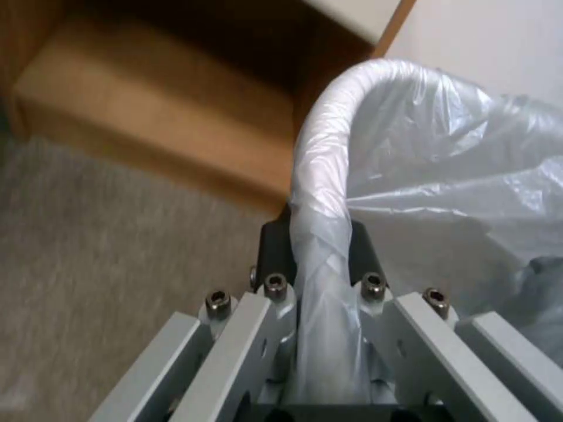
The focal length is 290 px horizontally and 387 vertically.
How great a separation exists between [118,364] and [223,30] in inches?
18.82

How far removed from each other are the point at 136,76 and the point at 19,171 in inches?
6.91

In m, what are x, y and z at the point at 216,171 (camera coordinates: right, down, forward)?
(-0.100, -0.043, 0.432)

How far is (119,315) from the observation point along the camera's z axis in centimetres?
34.4

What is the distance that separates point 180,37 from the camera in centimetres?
51.3

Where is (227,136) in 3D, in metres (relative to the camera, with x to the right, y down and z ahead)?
(-0.088, -0.088, 0.460)

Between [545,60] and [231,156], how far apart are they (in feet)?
2.576

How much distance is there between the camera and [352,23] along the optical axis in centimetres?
29.1

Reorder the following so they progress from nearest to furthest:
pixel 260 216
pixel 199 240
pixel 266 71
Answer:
pixel 199 240 < pixel 260 216 < pixel 266 71

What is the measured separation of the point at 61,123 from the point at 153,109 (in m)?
0.115

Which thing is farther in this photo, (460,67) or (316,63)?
(460,67)

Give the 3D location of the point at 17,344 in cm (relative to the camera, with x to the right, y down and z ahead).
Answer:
(-27.5, 10.4, 29.5)

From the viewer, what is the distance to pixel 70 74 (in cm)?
38.5

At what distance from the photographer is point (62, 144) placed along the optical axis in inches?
15.48

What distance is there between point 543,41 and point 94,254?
0.957 m

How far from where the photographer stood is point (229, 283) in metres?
0.420

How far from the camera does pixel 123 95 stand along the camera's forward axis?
40.8 cm

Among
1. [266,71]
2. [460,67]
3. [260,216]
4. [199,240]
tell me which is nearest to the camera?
[199,240]

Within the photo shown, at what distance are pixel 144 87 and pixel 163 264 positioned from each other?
202 millimetres

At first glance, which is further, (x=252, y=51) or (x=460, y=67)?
(x=460, y=67)

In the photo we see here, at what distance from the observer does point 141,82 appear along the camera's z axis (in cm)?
43.1

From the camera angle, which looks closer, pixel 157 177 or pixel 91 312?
pixel 91 312

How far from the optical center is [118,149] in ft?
1.318
